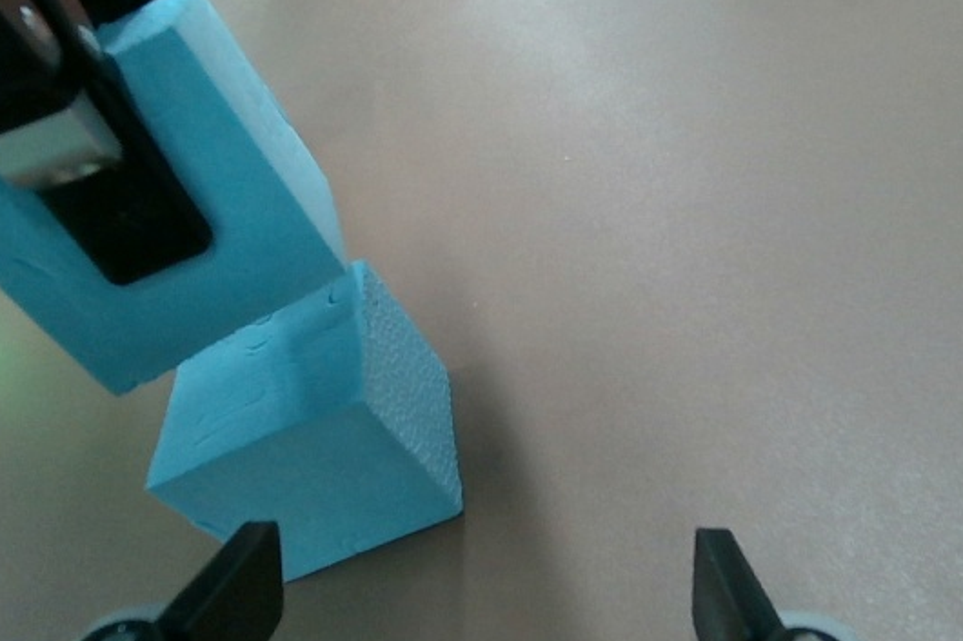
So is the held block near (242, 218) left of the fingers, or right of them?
My answer: left.
